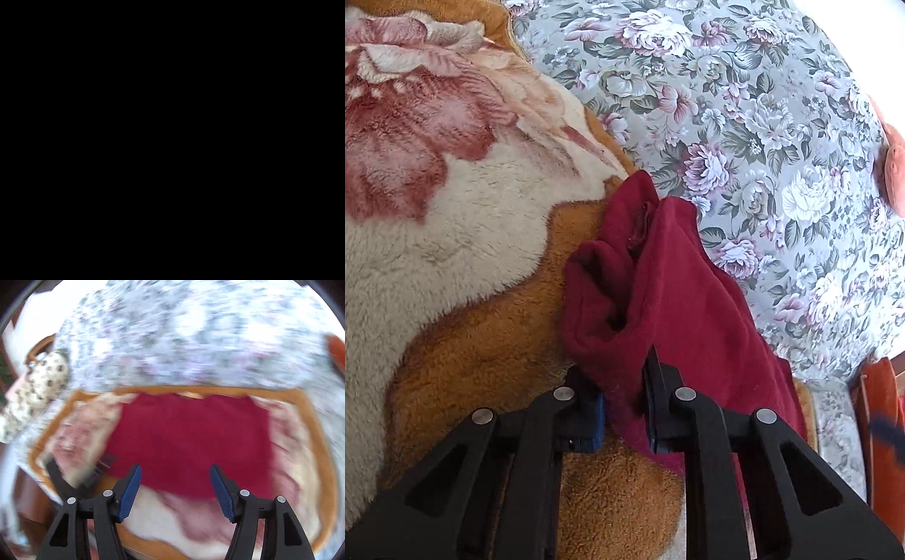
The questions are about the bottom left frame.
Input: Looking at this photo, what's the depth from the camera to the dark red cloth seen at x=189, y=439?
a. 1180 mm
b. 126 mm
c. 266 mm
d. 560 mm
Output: c
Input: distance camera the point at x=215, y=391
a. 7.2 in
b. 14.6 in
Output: b
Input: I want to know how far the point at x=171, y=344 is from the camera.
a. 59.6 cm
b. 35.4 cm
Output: b
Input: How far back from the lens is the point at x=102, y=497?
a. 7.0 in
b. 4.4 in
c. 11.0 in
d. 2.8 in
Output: d
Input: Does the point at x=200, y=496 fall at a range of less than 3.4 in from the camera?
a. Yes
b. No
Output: b
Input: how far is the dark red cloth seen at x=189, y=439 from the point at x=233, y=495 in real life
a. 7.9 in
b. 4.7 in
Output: a
